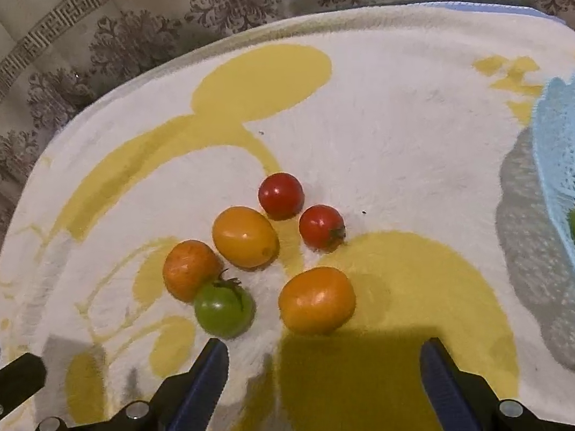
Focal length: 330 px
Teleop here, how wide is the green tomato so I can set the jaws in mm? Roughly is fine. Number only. 36
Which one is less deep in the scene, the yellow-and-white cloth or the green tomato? green tomato
